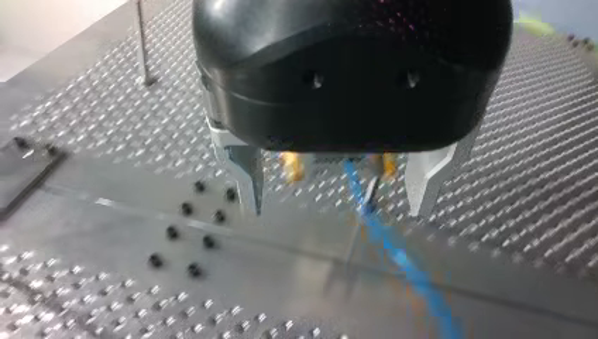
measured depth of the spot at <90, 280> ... 313 millimetres
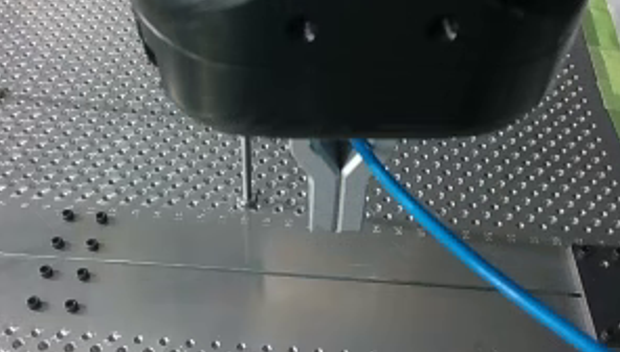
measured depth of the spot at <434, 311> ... 523 millimetres
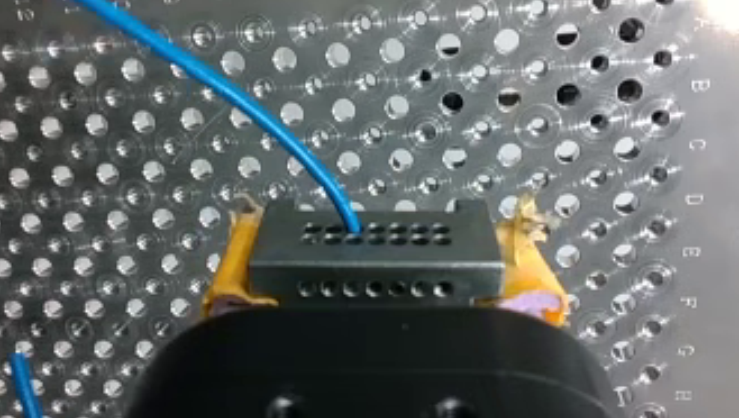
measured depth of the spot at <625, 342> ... 265 millimetres
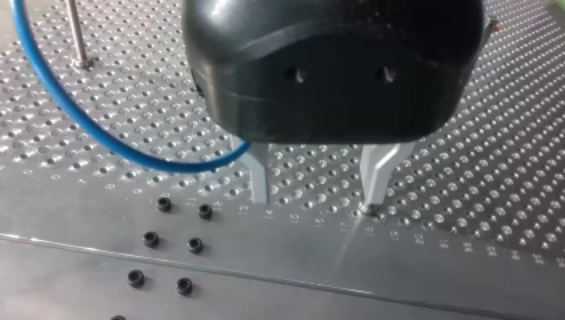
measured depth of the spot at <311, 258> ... 293 millimetres
